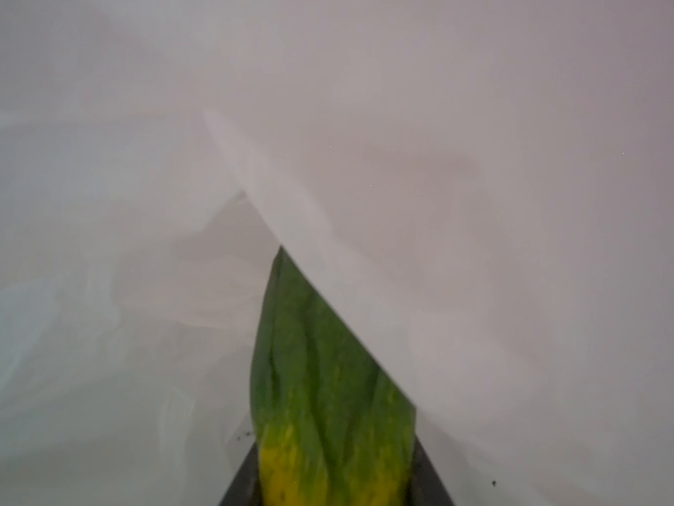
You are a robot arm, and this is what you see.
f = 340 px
Input: Next: the spot at pixel column 251, row 464 or the spot at pixel column 617, row 312, which is closer to the camera?
Output: spot at pixel column 251, row 464
Input: Give me the depth of the spot at pixel column 586, row 339. Measure in centimeters. Leave out the unit.
Output: 15.8
Input: Find the real distance, not the image one, between the spot at pixel column 312, row 467 and the spot at pixel column 586, row 339. Measure in centimeters. Leave out the unit.
Output: 15.5
